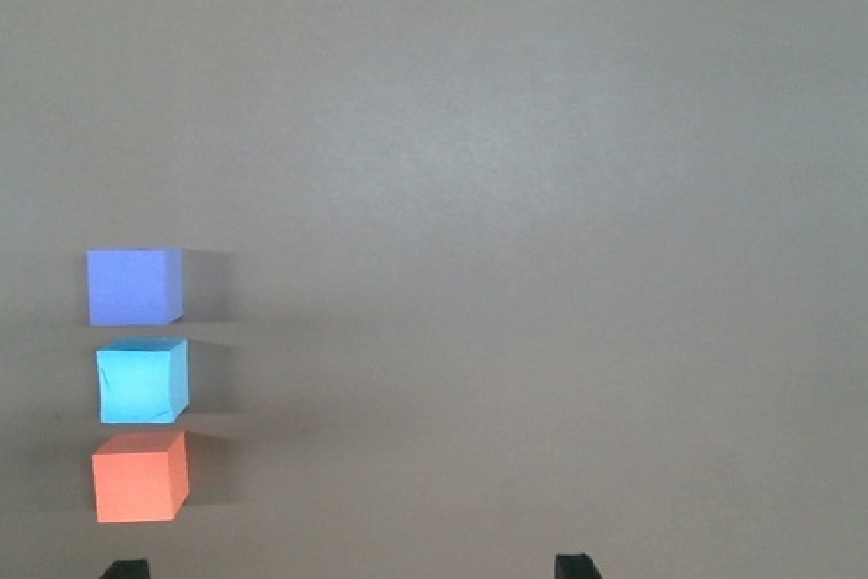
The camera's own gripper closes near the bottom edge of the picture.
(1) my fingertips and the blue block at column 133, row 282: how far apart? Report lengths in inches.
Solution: 17.2 in
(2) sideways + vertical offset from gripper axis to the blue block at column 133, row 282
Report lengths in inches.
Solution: left: 7.7 in and up: 1.8 in
